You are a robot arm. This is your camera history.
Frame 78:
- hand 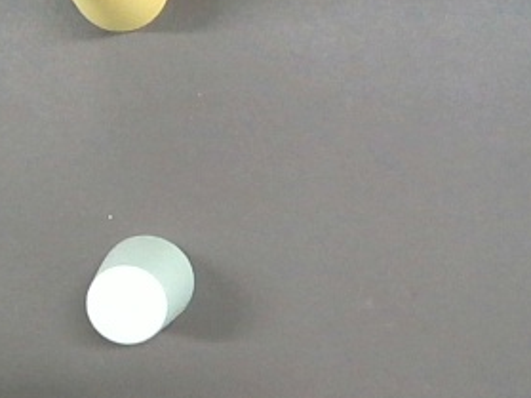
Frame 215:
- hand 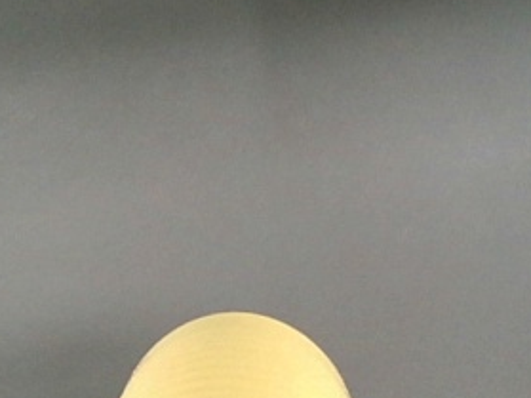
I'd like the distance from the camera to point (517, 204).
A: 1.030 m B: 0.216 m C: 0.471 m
C
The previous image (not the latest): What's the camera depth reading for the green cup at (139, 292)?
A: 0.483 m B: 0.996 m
A
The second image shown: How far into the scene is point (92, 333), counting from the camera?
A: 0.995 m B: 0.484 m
B
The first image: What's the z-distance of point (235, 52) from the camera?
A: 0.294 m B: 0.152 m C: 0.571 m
C
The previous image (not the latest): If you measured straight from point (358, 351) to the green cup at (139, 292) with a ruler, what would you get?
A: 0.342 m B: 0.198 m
B
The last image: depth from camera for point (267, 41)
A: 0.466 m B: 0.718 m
A
